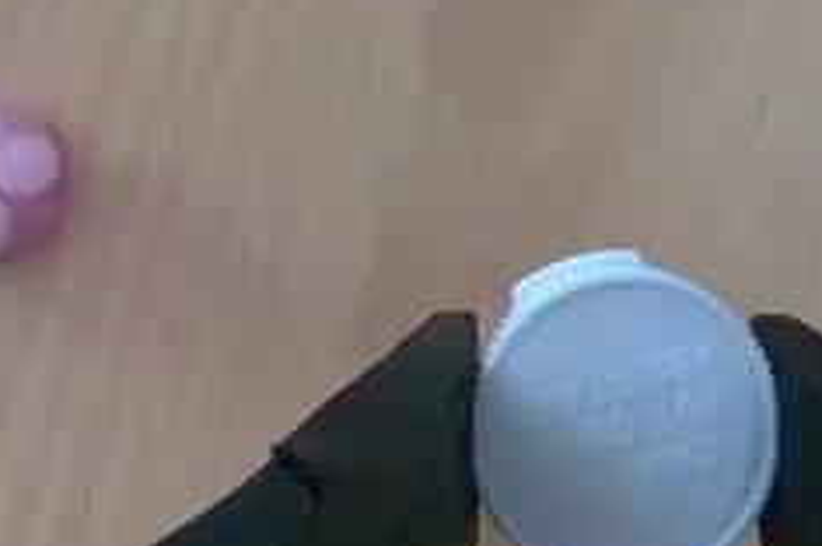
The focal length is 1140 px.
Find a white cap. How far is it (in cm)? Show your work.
Position in the image: (627, 397)
Edges: (477, 421), (774, 421)
Span in the image = 774 - 477 = 297 px
True span ~ 2.3 cm
Depth = focal length * true span / span in the image = 1140 * 2.3 / 297 = 8.8 cm
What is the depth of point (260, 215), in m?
0.158
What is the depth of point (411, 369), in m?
0.090
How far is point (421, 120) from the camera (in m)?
0.160
